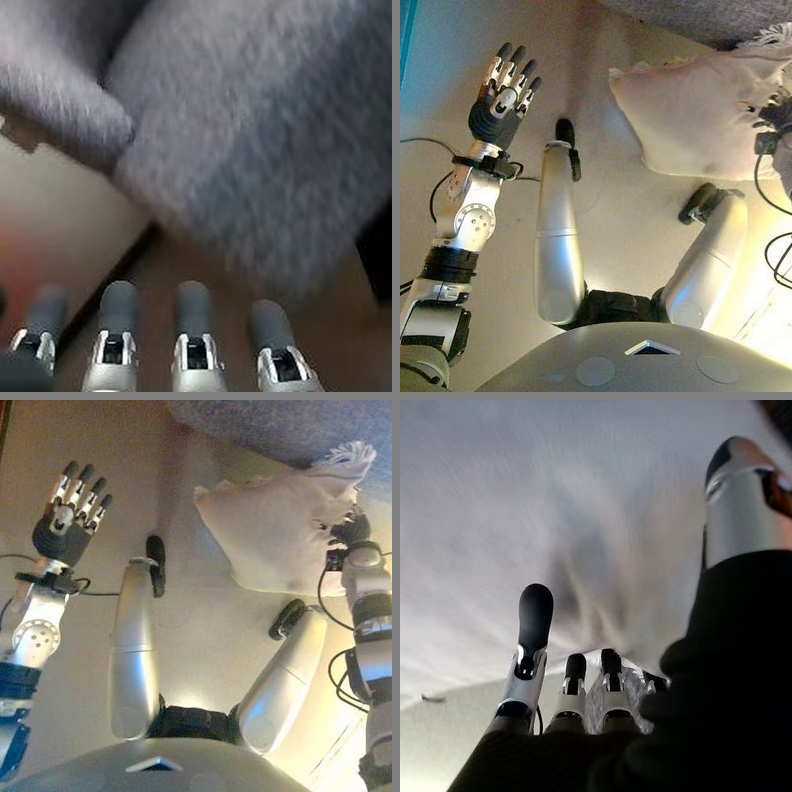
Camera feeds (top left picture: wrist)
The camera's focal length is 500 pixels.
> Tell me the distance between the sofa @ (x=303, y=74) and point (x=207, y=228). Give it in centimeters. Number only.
14.3
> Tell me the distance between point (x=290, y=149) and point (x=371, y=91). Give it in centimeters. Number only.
7.7
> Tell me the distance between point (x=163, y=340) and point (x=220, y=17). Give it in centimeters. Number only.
63.6
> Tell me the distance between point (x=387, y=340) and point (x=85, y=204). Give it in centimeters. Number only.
69.4
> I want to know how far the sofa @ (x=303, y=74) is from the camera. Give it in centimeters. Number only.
40.5
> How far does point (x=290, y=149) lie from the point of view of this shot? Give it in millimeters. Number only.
407
